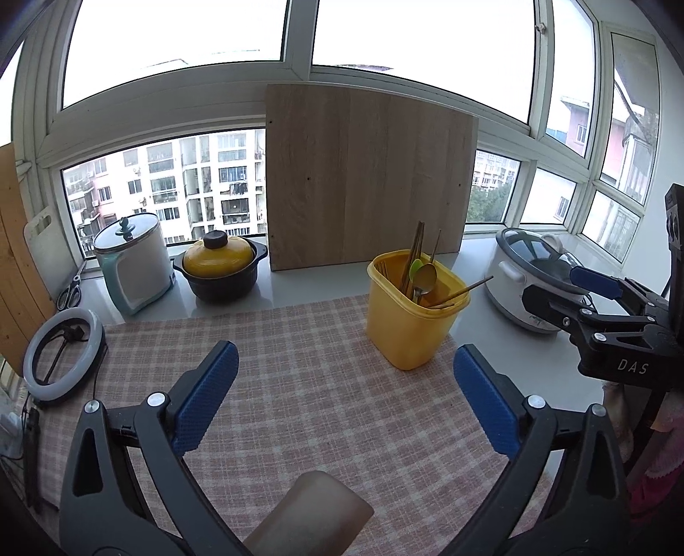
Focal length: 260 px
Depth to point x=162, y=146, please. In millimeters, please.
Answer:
467 millimeters
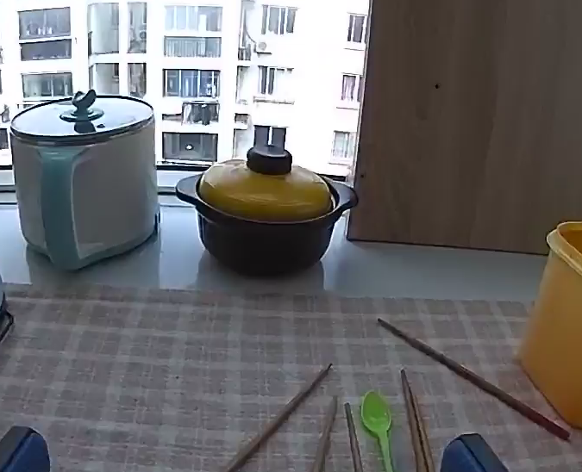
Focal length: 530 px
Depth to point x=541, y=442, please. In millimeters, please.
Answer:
400 millimeters
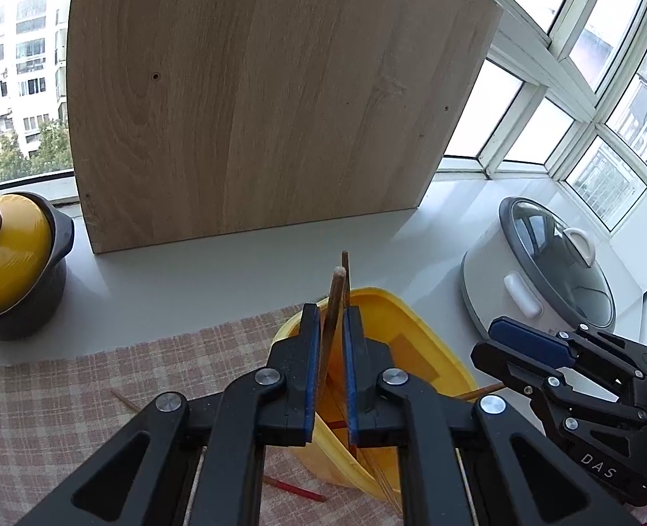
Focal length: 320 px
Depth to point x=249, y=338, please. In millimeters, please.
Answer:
328 millimeters
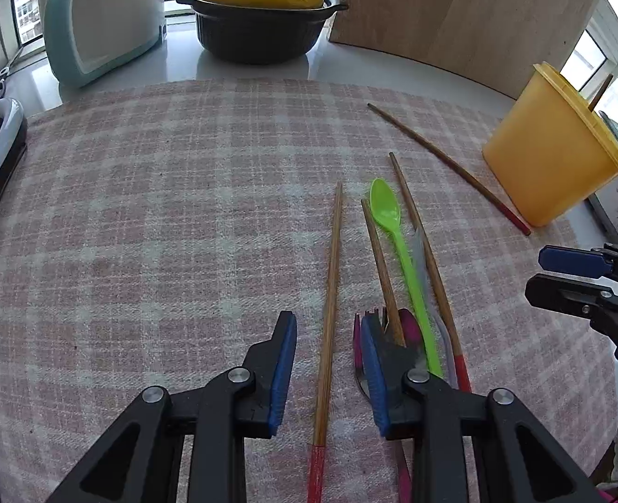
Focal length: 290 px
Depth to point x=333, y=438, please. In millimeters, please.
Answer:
136 millimeters
